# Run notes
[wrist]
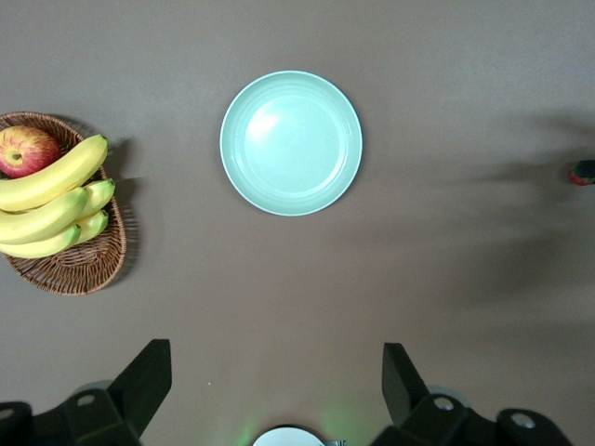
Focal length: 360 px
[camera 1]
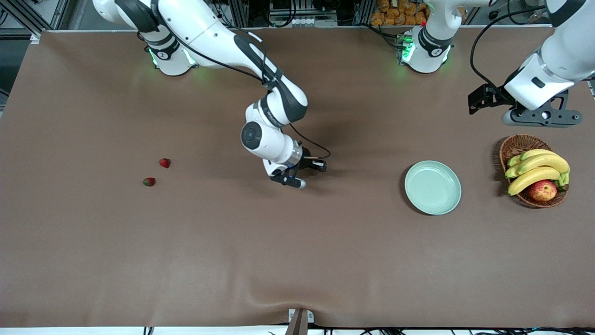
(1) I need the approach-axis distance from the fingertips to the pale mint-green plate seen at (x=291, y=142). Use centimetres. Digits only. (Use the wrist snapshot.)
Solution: 37.0
